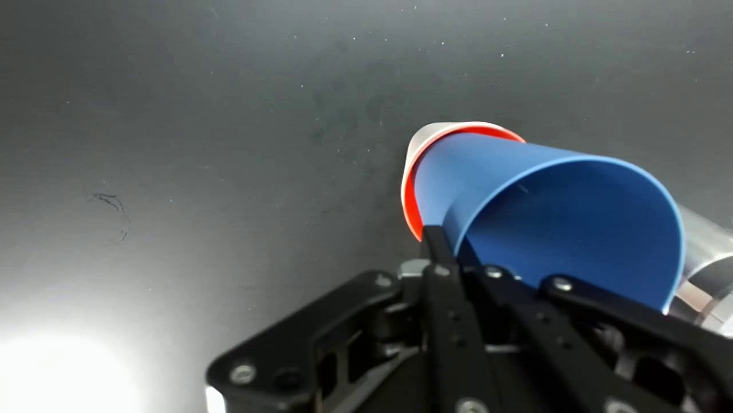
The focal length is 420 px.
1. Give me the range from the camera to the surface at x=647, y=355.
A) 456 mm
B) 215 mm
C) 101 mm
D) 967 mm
C
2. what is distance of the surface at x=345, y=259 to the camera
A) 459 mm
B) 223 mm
A
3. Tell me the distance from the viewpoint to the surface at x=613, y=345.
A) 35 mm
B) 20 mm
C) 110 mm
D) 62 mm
C
